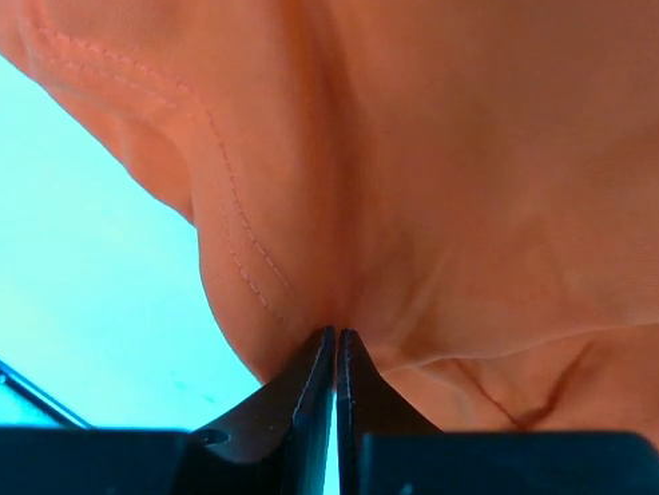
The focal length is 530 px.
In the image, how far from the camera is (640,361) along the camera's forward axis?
12.7cm

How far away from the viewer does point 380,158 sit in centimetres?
13.0

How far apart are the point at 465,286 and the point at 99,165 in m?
0.126

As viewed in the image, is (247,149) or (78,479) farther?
(247,149)

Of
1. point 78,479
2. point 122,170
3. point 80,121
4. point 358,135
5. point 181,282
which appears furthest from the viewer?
point 181,282

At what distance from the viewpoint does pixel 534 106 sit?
108mm

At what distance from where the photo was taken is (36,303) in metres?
0.249

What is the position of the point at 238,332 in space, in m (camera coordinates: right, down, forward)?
(-0.025, 0.024, 0.145)

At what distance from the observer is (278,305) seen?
139 mm

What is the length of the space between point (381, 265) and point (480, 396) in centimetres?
5.1

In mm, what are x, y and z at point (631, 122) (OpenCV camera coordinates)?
(60, -25, 103)

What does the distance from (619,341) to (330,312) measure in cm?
7.6

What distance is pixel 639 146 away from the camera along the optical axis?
10.4 cm

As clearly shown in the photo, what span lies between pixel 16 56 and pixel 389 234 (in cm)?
11.9

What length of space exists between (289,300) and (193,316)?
84 mm

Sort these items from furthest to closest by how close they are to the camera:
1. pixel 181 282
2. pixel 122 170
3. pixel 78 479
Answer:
1. pixel 181 282
2. pixel 122 170
3. pixel 78 479

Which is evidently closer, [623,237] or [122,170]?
[623,237]

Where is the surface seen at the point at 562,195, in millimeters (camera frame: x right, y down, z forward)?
(52, -11, 115)

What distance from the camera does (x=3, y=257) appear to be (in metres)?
0.236

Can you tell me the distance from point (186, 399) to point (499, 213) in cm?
18.5

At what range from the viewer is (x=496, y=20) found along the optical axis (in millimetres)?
102

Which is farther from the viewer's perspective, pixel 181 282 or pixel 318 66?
pixel 181 282

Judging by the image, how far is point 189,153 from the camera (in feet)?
0.467
